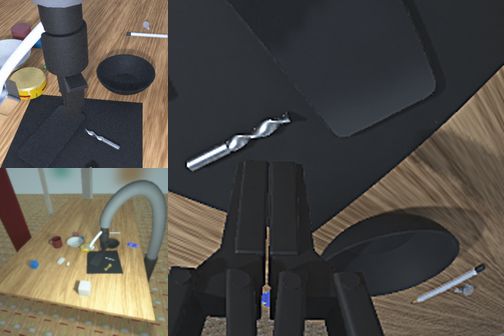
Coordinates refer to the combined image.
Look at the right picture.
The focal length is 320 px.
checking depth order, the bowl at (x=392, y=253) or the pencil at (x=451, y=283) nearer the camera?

the bowl

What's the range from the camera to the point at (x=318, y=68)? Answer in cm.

15.5 cm

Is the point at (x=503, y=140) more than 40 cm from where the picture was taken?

no

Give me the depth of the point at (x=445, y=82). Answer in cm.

18.2 cm

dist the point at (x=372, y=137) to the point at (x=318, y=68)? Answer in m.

0.068 m

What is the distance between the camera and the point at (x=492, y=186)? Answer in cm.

27.3 cm

